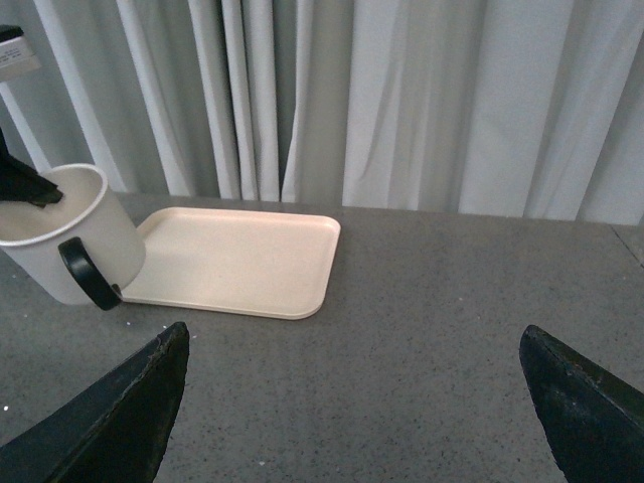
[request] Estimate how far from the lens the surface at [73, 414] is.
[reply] About 6.7cm.
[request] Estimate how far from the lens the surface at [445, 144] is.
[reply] About 61.5cm.
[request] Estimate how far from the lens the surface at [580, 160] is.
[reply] About 55.6cm.
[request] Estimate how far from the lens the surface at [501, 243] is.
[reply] About 58.2cm.
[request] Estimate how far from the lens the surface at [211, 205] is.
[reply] About 69.4cm.
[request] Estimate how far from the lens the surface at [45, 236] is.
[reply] About 32.1cm.
